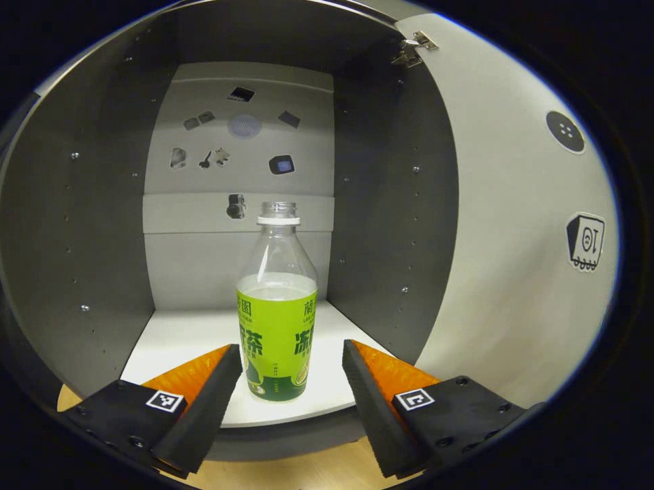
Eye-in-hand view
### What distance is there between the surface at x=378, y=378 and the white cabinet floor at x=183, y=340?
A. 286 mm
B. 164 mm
A

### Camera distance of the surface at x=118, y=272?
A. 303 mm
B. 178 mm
B

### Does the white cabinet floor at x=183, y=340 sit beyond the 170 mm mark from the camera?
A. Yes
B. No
A

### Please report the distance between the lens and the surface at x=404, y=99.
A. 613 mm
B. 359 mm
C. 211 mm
C

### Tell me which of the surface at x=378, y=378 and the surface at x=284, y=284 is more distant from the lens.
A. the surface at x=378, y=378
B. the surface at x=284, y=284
B

